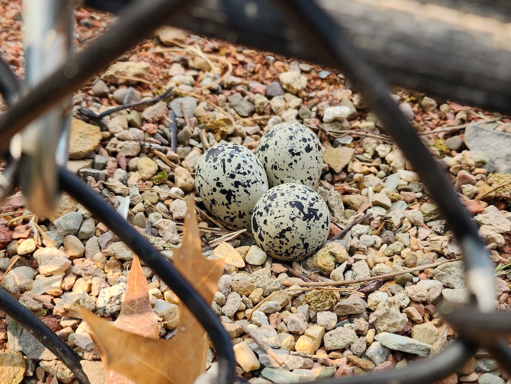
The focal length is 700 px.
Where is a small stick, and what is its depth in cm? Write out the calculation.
Position in the image: (374, 278)
Opposite edges: (282, 284), (458, 259)
Apparent size = √((458 - 282)² + (284 - 259)²) = 178 px
Physical size ≈ 7.3 cm
Distance = focal length · physical size / apparent size = 700 · 7.3 / 178 = 28.7 cm
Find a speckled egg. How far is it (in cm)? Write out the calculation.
Position in the image: (231, 183)
Opposite edges: (222, 144), (240, 228)
Apparent size = √((240 - 222)² + (228 - 144)²) = 86 px
Physical size ≈ 3.8 cm
Distance = focal length · physical size / apparent size = 700 · 3.8 / 86 = 30.9 cm
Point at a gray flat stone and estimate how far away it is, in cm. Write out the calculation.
Position in the image: (403, 343)
Opposite edges: (374, 336), (429, 350)
Apparent size = √((429 - 374)² + (350 - 336)²) = 57 px
Physical size ≈ 2.1 cm
Distance = focal length · physical size / apparent size = 700 · 2.1 / 57 = 25.8 cm
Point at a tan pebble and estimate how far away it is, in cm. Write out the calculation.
Position in the image: (361, 362)
Opposite edges: (345, 356), (374, 367)
Apparent size = √((374 - 345)² + (367 - 356)²) = 31 px
Physical size ≈ 1.1 cm
Distance = focal length · physical size / apparent size = 700 · 1.1 / 31 = 24.8 cm
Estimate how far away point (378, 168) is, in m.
0.360
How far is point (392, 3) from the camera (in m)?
0.147
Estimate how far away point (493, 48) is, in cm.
14.7
